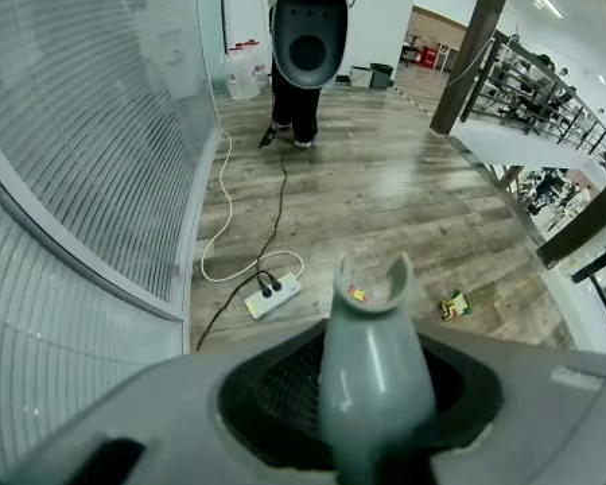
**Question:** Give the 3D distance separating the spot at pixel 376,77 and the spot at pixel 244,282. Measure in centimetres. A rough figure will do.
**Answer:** 282 cm

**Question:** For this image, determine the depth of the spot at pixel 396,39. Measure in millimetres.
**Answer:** 1680 mm

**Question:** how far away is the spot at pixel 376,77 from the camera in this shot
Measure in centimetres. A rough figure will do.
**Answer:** 202 cm

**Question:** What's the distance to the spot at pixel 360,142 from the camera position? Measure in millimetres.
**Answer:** 1387 mm

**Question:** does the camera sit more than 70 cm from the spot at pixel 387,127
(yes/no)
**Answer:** yes

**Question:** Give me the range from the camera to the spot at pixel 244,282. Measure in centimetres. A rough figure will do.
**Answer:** 86 cm

